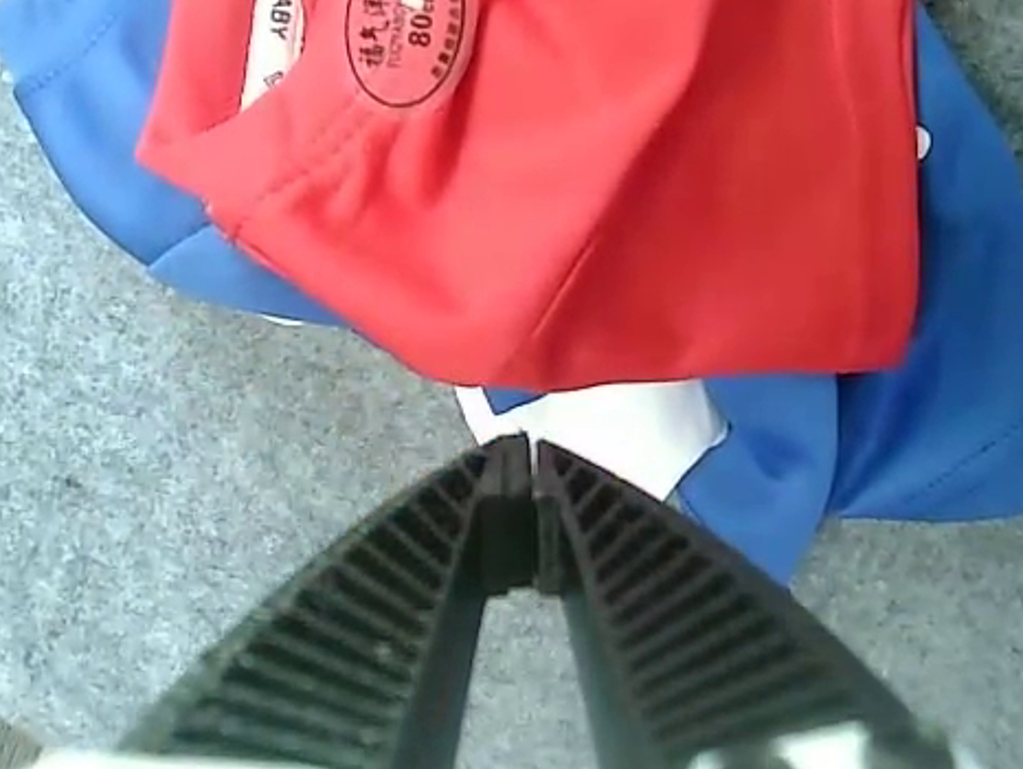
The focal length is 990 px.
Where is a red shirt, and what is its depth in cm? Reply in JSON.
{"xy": [615, 137], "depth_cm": 16.8}
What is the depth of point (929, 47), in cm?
22.2
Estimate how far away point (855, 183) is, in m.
0.206
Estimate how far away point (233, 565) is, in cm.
29.9
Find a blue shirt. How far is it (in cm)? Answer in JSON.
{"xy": [967, 400], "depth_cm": 22.5}
